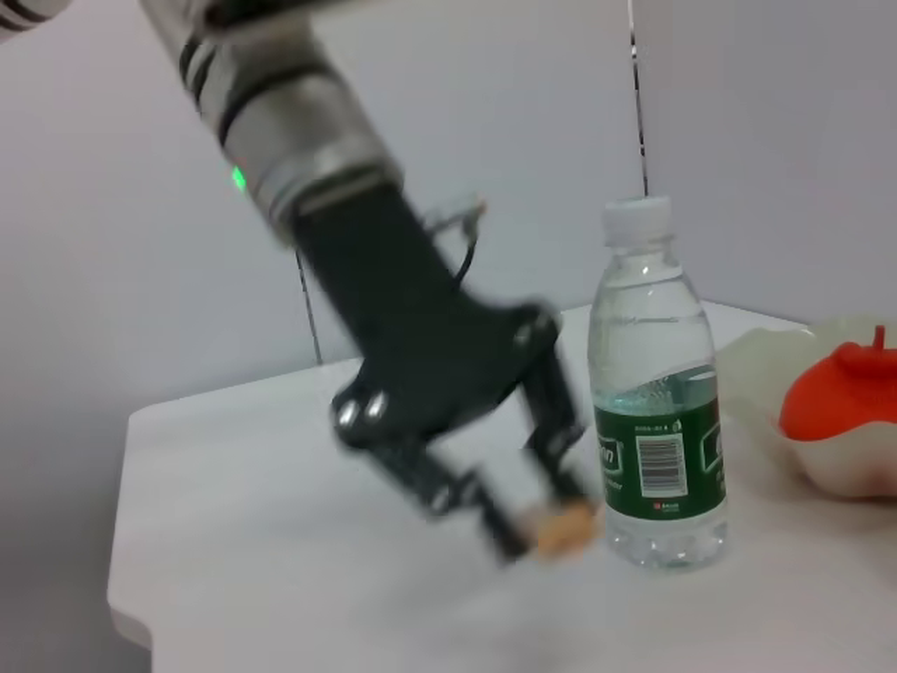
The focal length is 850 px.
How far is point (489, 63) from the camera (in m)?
0.888
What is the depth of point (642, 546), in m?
0.415
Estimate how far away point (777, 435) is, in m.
0.442
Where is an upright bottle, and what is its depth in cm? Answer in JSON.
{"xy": [658, 393], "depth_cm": 39.3}
